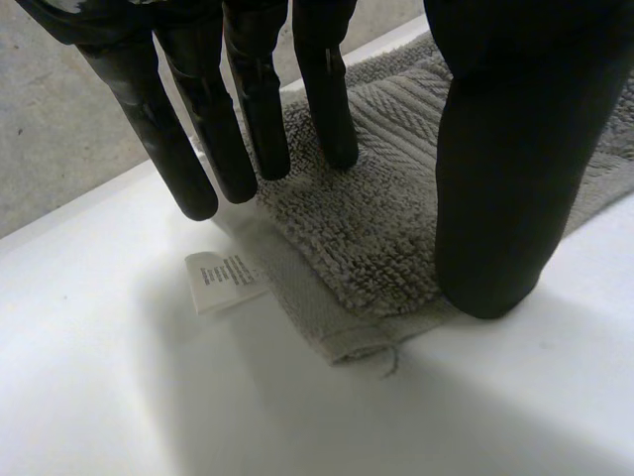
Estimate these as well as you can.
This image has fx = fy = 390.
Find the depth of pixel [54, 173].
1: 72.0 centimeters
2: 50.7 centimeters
2: 50.7 centimeters
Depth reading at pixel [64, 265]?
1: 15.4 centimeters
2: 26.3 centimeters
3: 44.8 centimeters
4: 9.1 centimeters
2: 26.3 centimeters
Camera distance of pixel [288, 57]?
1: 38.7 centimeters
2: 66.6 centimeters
2: 66.6 centimeters
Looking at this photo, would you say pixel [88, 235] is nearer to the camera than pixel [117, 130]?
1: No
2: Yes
2: Yes
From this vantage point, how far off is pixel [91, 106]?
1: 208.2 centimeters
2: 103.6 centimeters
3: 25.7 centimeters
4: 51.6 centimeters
4: 51.6 centimeters
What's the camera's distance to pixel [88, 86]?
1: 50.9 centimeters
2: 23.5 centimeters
1: 50.9 centimeters
